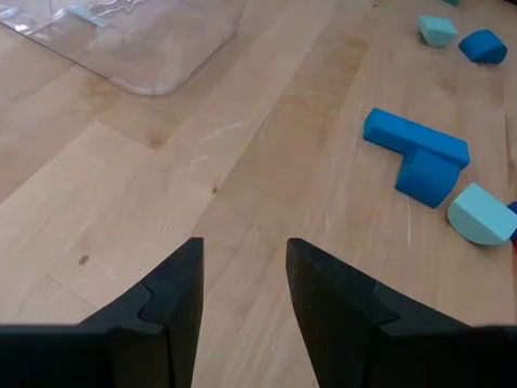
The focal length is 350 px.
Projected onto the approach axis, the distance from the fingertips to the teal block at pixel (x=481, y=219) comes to 10.2 cm.
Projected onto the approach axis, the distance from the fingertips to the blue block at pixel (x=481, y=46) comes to 29.8 cm.
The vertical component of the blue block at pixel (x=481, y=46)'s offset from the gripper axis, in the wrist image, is 8.1 cm up.
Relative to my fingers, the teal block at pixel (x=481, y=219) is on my right.
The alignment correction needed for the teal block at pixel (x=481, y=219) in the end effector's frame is 15.8 cm right and 3.1 cm down.
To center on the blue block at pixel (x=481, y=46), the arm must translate right.
